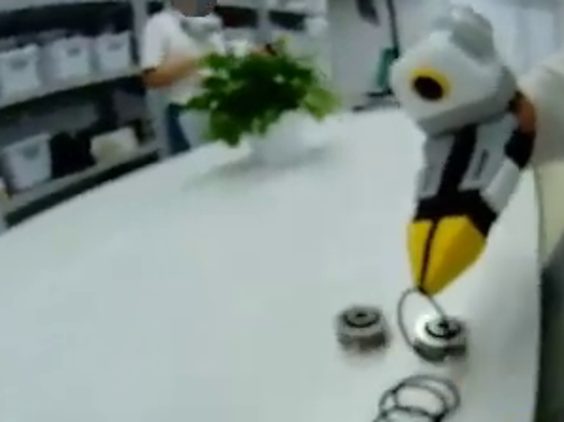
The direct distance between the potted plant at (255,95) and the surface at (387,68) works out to 147.4 cm.
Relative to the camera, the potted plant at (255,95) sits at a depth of 90.8 cm.
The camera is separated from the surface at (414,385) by 24.3 cm.
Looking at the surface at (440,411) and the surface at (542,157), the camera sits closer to the surface at (440,411).
